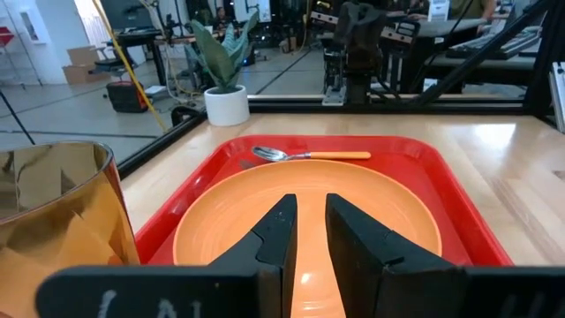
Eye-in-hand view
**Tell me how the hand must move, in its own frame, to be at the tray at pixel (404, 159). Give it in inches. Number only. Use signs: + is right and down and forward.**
[+7.0, +3.8, +13.1]

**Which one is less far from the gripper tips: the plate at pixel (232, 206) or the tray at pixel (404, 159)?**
plate

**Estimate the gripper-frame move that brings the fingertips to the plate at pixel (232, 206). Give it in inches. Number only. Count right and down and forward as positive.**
[-2.9, +4.4, +8.1]

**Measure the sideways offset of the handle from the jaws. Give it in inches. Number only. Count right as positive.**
+4.2

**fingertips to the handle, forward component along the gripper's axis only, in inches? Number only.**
13.4

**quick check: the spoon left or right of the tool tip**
left

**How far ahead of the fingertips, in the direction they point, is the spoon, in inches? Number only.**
14.0

